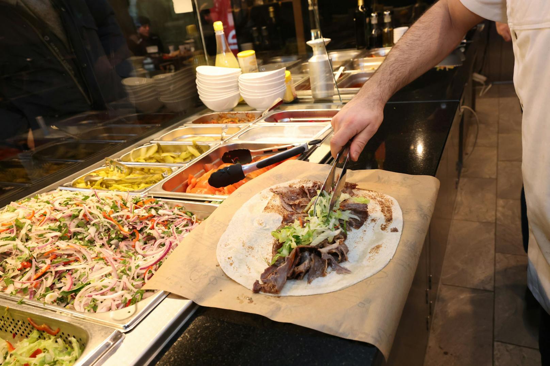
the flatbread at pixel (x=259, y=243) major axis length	278 mm
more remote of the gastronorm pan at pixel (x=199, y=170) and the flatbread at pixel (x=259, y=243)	the gastronorm pan
